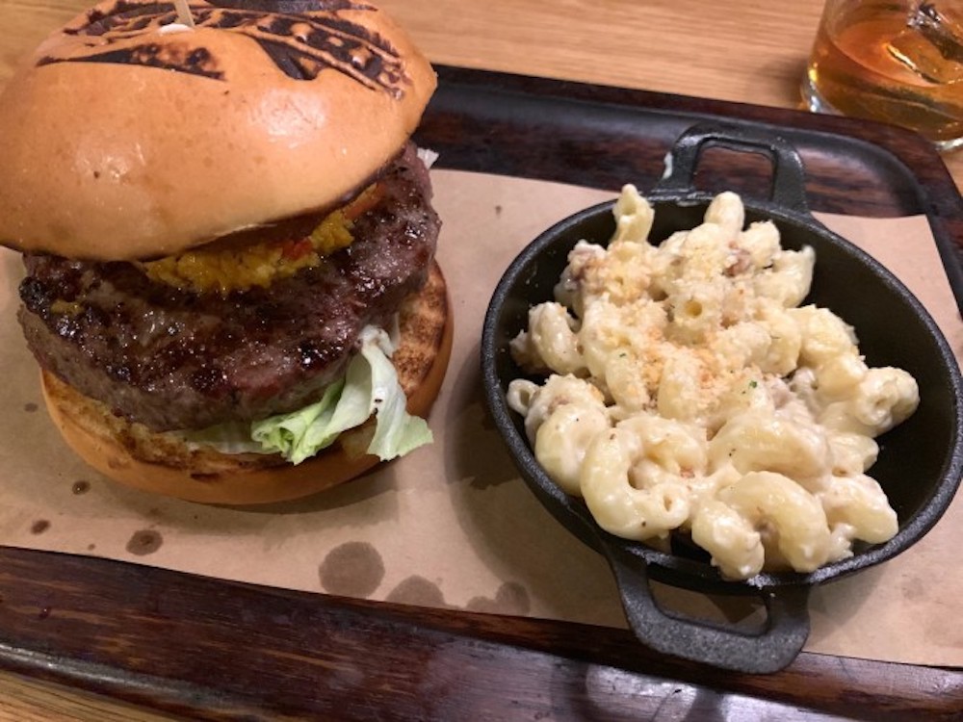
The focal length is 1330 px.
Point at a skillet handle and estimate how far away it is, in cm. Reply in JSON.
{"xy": [713, 634], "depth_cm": 32.1}
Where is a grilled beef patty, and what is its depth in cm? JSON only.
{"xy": [235, 329], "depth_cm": 36.2}
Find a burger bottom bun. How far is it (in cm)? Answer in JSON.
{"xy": [255, 471], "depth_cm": 37.3}
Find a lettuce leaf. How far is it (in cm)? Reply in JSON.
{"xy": [336, 413], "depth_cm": 37.0}
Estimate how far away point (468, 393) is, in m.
0.421
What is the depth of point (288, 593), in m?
0.370
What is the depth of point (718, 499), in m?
0.347
